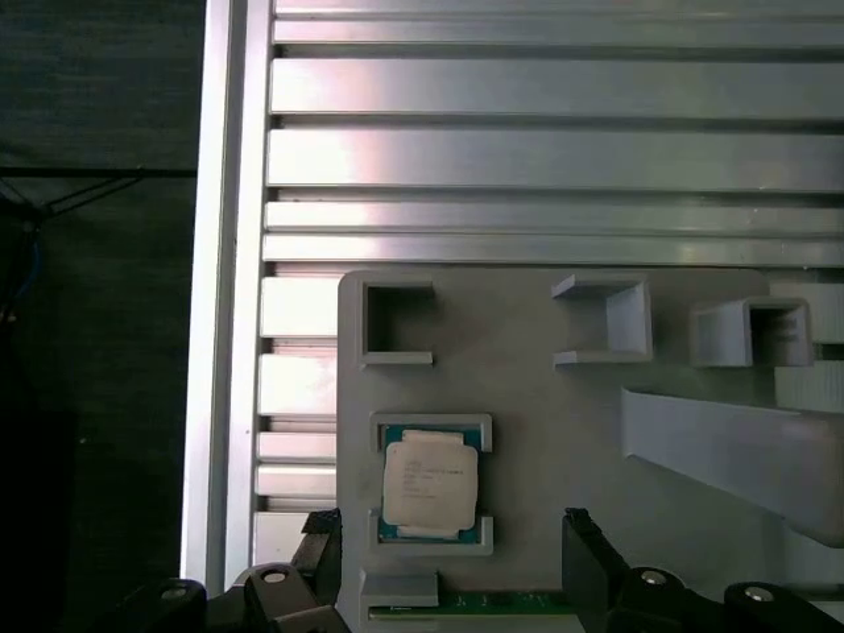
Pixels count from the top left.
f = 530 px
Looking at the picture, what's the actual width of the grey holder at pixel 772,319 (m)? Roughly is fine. approx. 0.03 m
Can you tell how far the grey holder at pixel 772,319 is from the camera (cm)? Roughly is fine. approx. 24 cm
